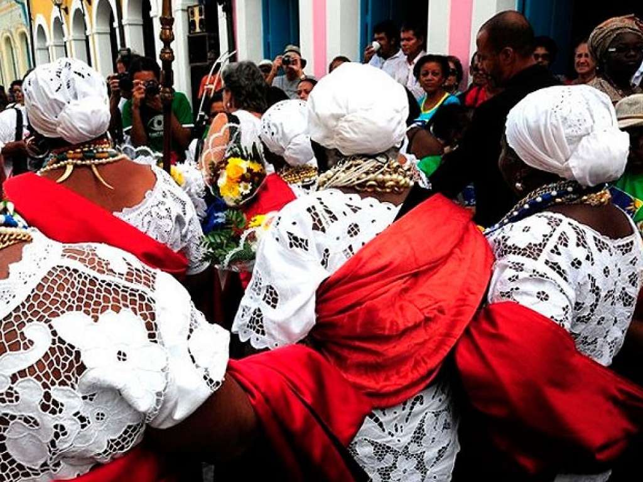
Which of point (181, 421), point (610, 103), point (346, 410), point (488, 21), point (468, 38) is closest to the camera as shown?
point (181, 421)

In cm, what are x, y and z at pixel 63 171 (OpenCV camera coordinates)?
(-94, -26, 217)

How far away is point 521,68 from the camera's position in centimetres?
294

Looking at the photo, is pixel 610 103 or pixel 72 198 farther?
pixel 72 198

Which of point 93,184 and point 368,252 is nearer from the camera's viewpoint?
point 368,252

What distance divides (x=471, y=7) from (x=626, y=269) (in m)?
5.17

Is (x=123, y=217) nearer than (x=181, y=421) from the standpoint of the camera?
No

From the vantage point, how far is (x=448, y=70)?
5.12m

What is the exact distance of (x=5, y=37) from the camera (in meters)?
25.3

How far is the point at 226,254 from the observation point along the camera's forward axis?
1842mm

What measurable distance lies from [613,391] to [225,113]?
2.89 m

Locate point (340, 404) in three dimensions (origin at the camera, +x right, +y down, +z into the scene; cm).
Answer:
(4, 36, 131)

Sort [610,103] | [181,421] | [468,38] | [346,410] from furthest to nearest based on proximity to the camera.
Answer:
[468,38]
[610,103]
[346,410]
[181,421]

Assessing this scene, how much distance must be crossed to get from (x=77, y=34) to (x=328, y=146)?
64.4 feet

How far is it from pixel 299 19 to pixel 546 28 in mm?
4672

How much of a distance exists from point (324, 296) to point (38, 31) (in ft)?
78.6

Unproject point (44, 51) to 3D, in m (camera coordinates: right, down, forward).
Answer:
(-10.14, -6.92, 21.75)

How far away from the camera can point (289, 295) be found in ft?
4.86

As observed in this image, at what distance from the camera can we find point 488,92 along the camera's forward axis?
4129mm

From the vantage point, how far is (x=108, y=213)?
2082mm

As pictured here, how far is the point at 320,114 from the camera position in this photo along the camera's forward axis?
161 centimetres

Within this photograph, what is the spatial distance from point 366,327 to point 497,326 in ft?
1.03

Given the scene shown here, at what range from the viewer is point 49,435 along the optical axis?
0.87 m
